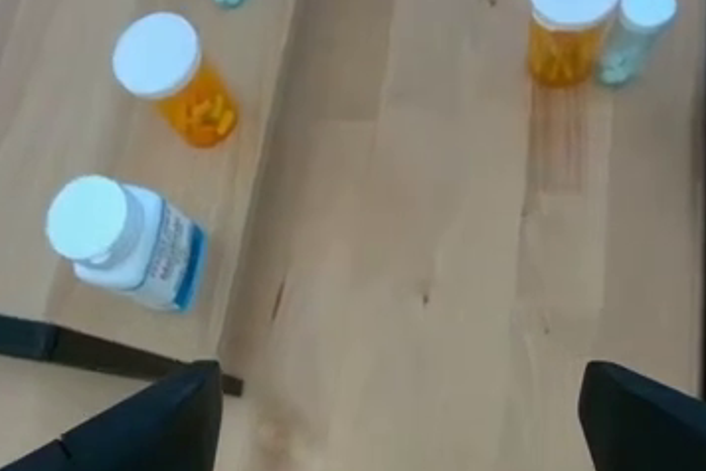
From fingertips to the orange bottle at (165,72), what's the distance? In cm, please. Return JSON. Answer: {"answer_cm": 25.5}
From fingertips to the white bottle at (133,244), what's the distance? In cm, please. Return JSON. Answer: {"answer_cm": 21.1}
